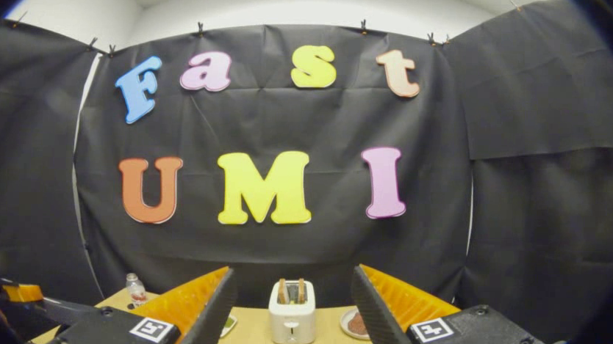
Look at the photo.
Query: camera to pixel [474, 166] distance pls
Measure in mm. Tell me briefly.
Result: 913 mm.
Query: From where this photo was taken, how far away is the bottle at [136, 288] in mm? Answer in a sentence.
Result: I'd say 471 mm.
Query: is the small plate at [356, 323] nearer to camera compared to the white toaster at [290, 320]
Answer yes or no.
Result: no
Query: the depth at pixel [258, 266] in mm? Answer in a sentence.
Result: Pixel [258, 266] sits about 810 mm away.
